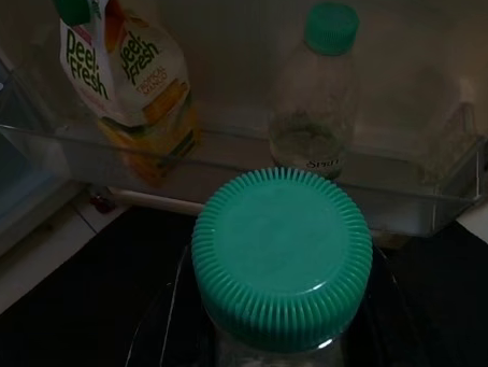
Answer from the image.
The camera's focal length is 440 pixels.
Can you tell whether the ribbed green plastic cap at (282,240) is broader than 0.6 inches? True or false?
True.
